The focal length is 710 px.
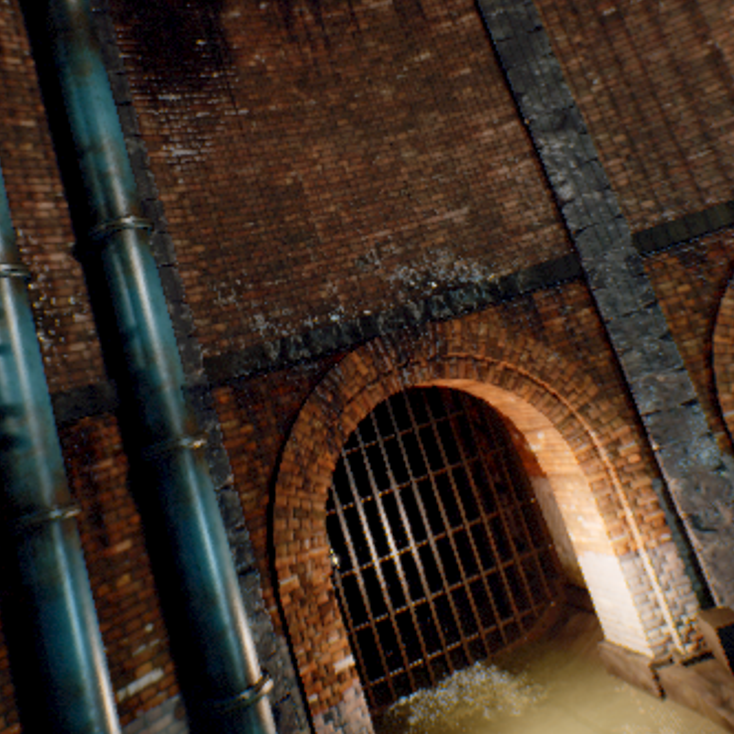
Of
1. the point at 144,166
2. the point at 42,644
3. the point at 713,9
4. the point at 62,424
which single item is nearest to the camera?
the point at 42,644

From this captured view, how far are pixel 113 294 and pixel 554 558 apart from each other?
317 inches

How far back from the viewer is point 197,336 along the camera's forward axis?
7.53m

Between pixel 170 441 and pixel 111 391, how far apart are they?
2.74 feet

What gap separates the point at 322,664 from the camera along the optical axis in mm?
7549

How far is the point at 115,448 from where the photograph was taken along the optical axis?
680cm

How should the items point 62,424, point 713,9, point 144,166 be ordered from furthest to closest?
1. point 713,9
2. point 144,166
3. point 62,424

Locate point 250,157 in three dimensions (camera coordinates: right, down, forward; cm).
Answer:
(-142, -257, 819)

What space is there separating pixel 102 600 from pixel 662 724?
5907 mm

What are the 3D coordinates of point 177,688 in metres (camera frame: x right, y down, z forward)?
(-1.68, 2.72, 6.79)

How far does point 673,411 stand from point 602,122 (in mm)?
3658

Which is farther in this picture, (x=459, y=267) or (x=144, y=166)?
(x=459, y=267)

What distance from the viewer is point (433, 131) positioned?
8877mm

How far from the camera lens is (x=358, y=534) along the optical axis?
75.2 feet

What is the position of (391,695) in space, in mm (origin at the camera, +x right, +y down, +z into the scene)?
(312, 4368, 10820)

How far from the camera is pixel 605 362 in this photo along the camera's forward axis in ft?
29.0

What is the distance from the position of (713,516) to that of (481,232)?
4146mm

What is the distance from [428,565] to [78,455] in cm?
1135

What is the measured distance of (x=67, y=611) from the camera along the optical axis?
5.65 meters

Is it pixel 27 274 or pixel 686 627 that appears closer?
pixel 27 274

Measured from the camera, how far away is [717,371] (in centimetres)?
855

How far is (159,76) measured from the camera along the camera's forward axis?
7.82m

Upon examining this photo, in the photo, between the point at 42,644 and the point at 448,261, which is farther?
the point at 448,261
